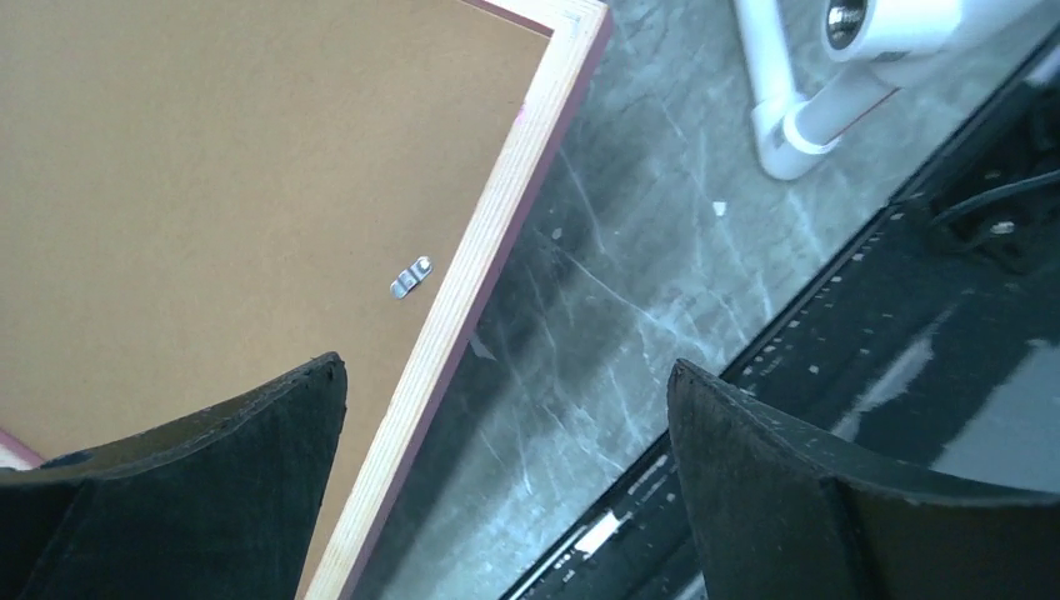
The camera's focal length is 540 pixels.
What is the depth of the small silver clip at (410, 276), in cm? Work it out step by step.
Actual size ≈ 2.3 cm
Opposite edges: (393, 294), (429, 259)
Size in pixels = √((429 - 393)² + (294 - 259)²) = 50 px
Depth = focal length × actual size / size in pixels = 540 × 2.3 / 50 = 24.8 cm
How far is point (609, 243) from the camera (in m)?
0.347
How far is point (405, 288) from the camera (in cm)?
23.5
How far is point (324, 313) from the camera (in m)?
0.249
